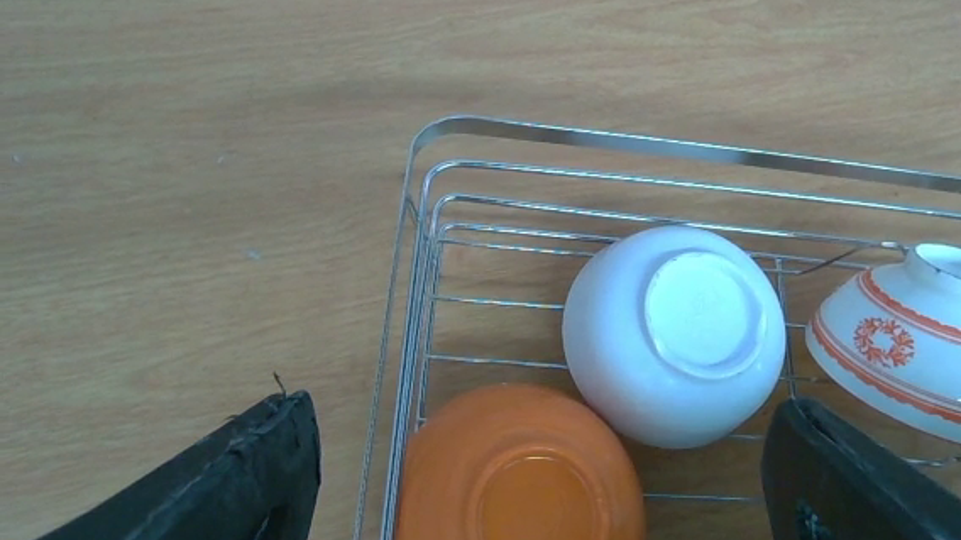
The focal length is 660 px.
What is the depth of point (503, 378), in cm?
35.0
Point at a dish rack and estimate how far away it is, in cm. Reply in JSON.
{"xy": [513, 202], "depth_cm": 39.1}
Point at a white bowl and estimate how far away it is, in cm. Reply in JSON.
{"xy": [674, 325], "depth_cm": 29.5}
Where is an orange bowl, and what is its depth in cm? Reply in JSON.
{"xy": [520, 498], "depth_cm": 25.4}
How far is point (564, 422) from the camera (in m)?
0.28
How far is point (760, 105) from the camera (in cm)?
45.7
